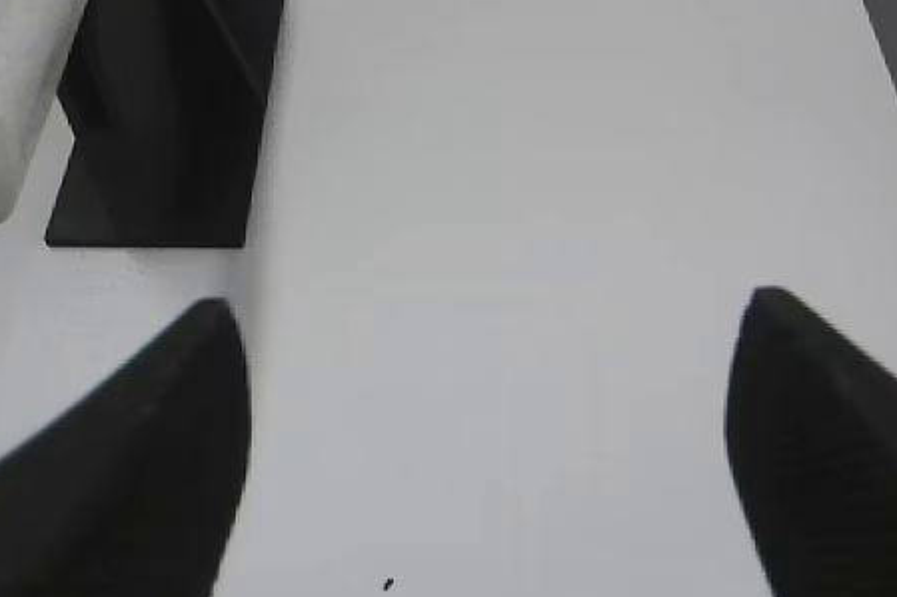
To line the gripper up with the handle seen at column 26, row 48, it needs to move 123 mm to the left.
Only counting the approach direction, the handle seen at column 26, row 48 is forward of the fingertip plane by 160 mm.
